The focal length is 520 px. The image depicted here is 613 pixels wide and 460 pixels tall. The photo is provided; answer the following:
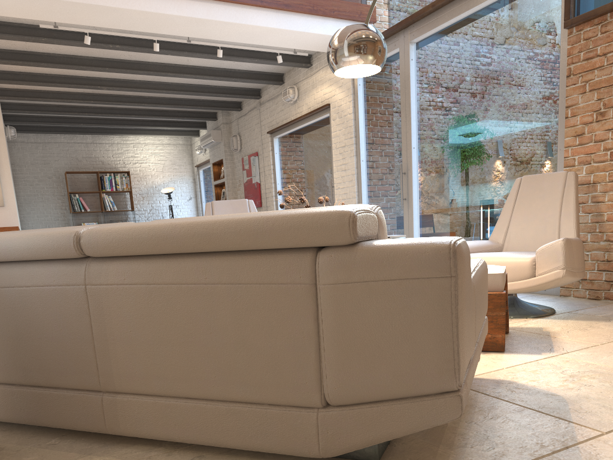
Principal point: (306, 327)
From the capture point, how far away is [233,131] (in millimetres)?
10133

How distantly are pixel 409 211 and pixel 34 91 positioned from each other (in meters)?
6.23

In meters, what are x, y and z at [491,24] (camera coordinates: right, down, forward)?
(1.66, -2.72, 4.68)

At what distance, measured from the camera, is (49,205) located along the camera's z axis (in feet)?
37.4

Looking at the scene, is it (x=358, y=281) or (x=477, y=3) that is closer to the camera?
(x=358, y=281)

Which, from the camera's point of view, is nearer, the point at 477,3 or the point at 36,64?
the point at 477,3

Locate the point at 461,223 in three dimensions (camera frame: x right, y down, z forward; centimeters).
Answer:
(159, -106, 534)

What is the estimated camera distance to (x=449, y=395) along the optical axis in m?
1.30

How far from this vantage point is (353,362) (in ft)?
4.49

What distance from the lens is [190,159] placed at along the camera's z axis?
12656 mm

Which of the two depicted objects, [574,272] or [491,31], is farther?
[491,31]

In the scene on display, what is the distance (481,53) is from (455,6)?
552 millimetres

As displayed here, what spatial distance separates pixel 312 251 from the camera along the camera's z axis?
1.39 meters

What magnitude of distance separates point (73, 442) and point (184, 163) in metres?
11.8

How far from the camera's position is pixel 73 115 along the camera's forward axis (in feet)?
32.4

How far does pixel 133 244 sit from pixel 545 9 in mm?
4281

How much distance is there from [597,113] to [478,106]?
1.30 meters

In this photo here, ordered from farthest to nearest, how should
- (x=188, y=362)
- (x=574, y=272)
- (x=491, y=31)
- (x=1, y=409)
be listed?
(x=491, y=31) > (x=574, y=272) > (x=1, y=409) > (x=188, y=362)

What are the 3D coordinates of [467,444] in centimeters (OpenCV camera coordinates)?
(50, 36, 163)

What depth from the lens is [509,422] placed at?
5.83ft

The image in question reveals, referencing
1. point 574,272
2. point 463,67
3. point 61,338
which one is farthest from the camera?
point 463,67

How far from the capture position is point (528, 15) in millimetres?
4351

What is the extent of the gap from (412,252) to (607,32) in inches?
143
